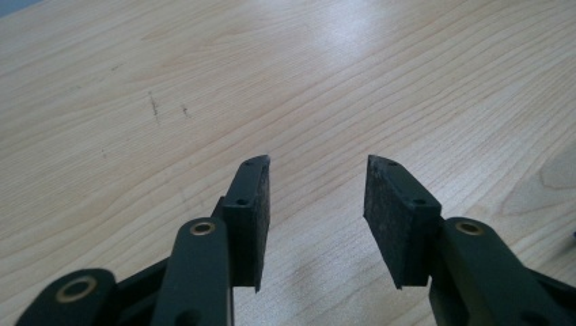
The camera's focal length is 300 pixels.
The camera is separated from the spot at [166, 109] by 22.0 centimeters.
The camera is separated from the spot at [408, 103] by 18.6 centimeters.
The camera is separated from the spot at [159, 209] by 17.4 centimeters.
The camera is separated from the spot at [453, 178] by 15.5 centimeters.
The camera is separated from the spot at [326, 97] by 20.0 centimeters.
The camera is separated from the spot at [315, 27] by 24.3 centimeters.
